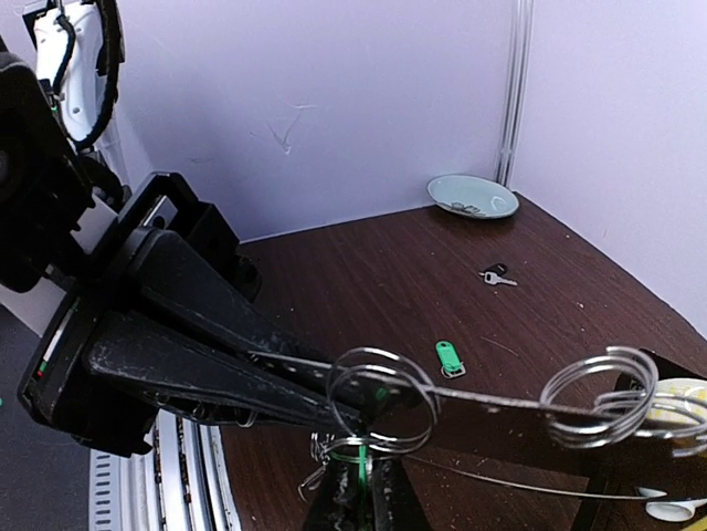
How far is the surface at column 165, row 350 from me, looking through this camera? Round it.
Answer: 9 cm
How far is the surface at column 88, row 149 from me, looking through this camera? Round it.
Answer: 21 cm
How far is the surface at column 190, row 471 from me, looking through this camera? Round it.
Answer: 31 cm
How far is the surface at column 238, row 321 from me, looking through this camera? Round it.
Answer: 10 cm
